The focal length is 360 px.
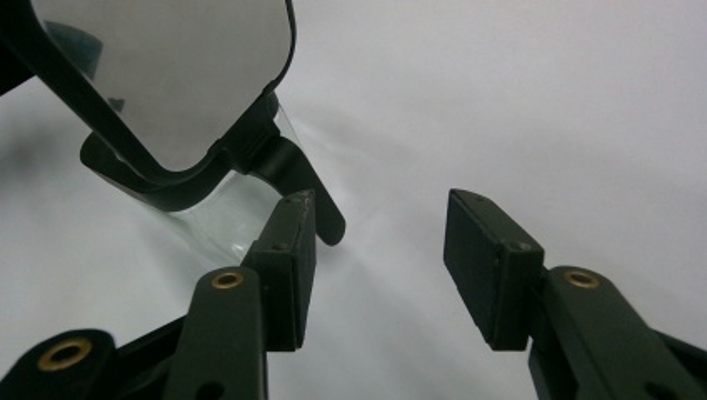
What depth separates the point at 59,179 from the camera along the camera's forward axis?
0.962 feet

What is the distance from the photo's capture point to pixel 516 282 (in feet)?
0.240

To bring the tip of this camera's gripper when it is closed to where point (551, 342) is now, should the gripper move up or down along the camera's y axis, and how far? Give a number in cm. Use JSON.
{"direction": "down", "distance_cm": 2.0}

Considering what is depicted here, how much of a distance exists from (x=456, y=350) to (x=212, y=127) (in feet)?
0.414

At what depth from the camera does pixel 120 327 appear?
0.196 meters

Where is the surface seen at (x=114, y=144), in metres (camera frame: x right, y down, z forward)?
(-0.057, -0.013, 0.086)

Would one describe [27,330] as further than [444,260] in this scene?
Yes

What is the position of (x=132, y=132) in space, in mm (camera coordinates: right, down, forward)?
(-53, -16, 87)

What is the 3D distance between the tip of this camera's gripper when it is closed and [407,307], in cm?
6.9

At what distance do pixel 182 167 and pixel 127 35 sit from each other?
3.9cm

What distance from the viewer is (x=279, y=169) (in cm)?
13.4

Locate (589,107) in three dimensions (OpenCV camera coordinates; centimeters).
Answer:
(13.4, -5.2, 20.3)

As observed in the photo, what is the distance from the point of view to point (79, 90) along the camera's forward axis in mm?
73

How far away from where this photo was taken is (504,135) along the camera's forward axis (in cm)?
20.7

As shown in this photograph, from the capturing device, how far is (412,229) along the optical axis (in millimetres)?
186

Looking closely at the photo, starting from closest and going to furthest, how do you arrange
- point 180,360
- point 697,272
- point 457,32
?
point 180,360, point 697,272, point 457,32

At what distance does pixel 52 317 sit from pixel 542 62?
0.340 meters

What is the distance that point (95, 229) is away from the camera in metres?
0.247

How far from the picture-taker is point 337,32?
319 millimetres

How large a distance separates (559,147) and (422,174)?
73 mm

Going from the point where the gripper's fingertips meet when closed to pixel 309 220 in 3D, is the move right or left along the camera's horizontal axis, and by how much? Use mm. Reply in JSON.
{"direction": "left", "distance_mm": 20}

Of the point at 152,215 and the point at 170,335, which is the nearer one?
the point at 170,335

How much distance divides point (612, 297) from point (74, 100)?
11.1cm

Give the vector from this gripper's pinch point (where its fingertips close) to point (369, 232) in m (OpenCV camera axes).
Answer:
(0.000, 0.011, 0.080)

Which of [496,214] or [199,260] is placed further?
[199,260]

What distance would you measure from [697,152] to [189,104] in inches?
8.73

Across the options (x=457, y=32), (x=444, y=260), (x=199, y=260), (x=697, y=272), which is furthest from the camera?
(x=457, y=32)
